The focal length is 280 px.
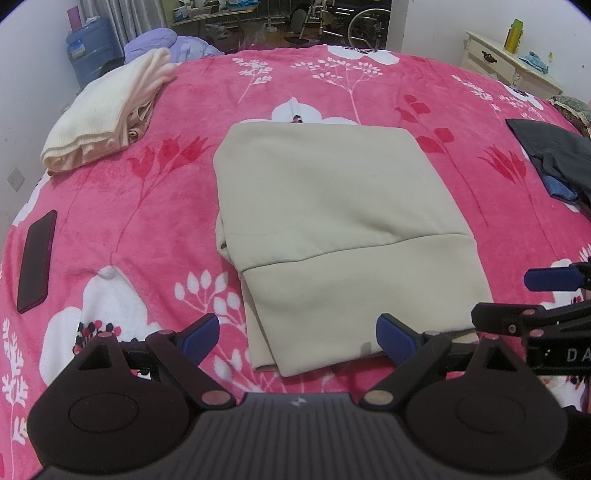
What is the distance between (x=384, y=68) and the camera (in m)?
0.519

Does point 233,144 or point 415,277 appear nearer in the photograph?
point 415,277

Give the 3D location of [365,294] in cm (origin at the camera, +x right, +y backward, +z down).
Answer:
(5.1, -20.9, 3.1)

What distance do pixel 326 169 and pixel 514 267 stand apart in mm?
256

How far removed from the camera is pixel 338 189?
0.828 feet

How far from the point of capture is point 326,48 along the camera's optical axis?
1.852 ft

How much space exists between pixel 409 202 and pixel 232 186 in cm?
17.0

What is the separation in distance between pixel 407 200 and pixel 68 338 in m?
0.386

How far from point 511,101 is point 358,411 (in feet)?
2.977

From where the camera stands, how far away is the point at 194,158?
1.139 feet

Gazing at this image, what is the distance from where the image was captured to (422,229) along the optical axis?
0.234m

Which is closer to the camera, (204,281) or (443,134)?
(204,281)

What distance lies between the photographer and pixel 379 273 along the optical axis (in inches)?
8.48

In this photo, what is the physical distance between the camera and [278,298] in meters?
0.204

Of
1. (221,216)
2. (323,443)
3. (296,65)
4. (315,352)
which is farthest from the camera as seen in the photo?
(296,65)

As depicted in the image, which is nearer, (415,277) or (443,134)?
(415,277)

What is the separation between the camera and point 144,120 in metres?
0.393

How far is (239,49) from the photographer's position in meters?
1.548

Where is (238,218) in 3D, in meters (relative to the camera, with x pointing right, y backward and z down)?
(-0.051, -0.230, -0.031)

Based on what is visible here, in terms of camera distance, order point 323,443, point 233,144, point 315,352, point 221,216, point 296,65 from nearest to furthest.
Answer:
1. point 323,443
2. point 315,352
3. point 221,216
4. point 233,144
5. point 296,65

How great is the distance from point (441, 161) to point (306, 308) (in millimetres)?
313

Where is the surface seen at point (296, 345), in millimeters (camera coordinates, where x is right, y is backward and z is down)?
(-2, -199, 68)

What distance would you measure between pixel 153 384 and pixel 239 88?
53.9 centimetres
